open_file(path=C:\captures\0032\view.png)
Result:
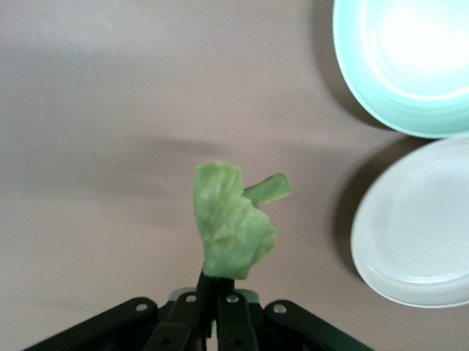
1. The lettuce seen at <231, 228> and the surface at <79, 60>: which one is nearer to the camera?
the lettuce seen at <231, 228>
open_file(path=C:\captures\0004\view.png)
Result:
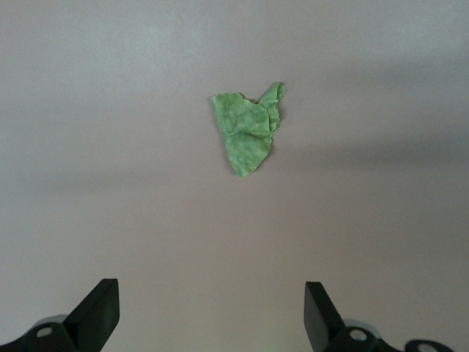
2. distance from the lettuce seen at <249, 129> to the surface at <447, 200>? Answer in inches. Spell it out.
twelve inches
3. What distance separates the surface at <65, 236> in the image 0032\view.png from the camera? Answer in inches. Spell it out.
thirteen inches
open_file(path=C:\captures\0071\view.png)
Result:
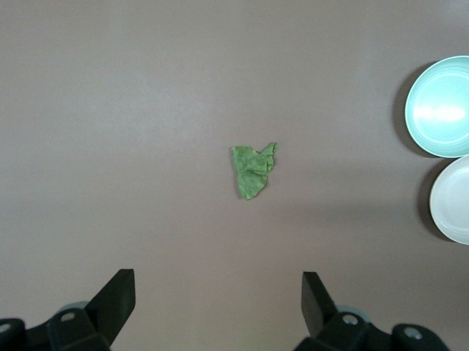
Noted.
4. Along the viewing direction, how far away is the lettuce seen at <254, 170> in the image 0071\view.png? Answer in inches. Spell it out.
twenty-four inches
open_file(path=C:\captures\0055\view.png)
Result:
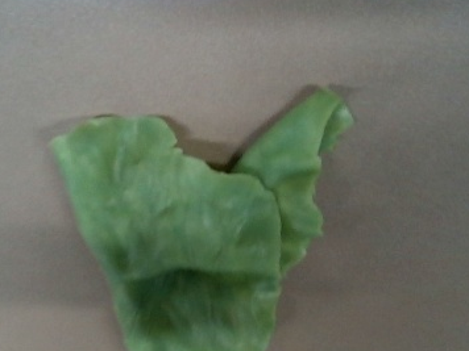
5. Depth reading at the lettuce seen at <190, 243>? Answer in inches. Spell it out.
seven inches
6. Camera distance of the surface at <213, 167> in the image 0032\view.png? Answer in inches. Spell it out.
six inches
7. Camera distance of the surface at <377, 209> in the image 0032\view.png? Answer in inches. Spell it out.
eleven inches
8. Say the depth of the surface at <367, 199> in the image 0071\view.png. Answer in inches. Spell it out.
twenty-four inches
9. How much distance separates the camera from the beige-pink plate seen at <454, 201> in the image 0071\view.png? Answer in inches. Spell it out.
twenty-four inches
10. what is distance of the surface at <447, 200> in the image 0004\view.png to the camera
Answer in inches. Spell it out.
eighteen inches
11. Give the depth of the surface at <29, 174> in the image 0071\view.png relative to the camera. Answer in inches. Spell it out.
twenty-five inches
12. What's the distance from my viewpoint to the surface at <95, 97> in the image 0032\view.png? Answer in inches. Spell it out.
ten inches
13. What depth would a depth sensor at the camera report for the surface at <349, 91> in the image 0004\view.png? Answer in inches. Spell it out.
sixteen inches
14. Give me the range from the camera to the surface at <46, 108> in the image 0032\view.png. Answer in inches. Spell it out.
eleven inches
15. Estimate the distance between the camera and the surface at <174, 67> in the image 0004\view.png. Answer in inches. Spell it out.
seventeen inches
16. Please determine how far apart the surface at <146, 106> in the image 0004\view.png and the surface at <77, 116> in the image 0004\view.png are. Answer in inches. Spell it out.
four inches
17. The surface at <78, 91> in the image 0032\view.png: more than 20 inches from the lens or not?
no
